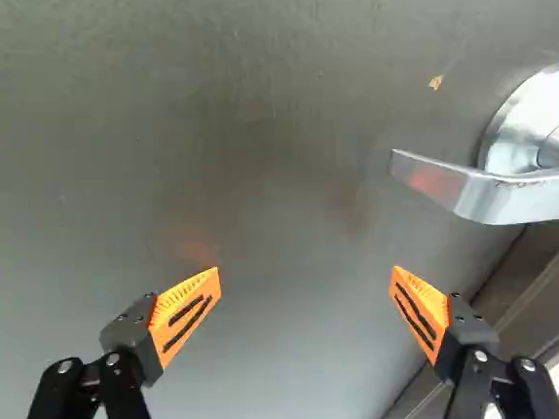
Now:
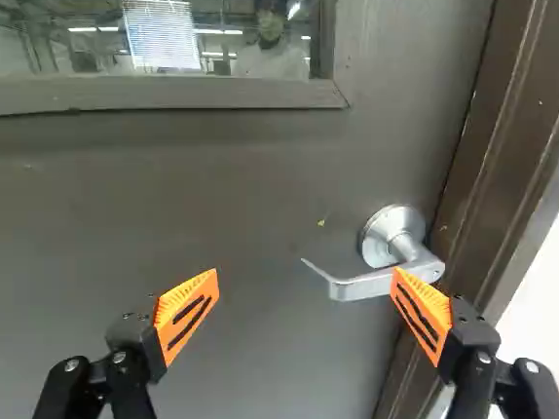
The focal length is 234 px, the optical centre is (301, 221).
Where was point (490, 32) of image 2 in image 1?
out of view
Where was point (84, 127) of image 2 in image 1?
out of view
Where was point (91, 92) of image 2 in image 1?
out of view
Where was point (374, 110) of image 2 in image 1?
out of view
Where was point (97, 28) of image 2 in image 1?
out of view
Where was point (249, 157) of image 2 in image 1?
out of view
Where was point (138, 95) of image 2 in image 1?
out of view
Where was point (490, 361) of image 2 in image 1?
on the gripper
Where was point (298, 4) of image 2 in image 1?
out of view
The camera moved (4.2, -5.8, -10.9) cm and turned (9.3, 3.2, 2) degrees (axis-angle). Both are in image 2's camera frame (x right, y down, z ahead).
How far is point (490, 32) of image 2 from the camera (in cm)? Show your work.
Match in image 1: out of view, so can't triangulate
Estimated depth ≈ 20.6 cm
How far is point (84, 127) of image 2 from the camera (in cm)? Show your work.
Match in image 1: out of view, so can't triangulate
Estimated depth ≈ 15.7 cm
